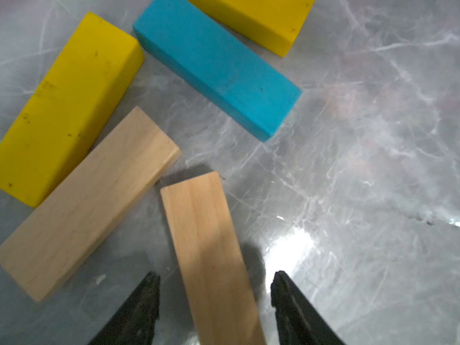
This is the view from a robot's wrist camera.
Operator: Say how far the yellow block at [54, 131] is from the plain wood block at [70, 224]. (in centimeters)
Robot: Straight line: 4.3 centimetres.
Operator: Give me the depth of the yellow block at [54, 131]. (in centimeters)
Robot: Its depth is about 9.7 centimetres.
Operator: Can you tell how far the plain wood block at [70, 224] is from the camera? (in centimeters)
Robot: Around 9.4 centimetres.
Operator: So how long's the yellow block at [54, 131]? (in centimeters)
Robot: Somewhere around 9.1 centimetres.
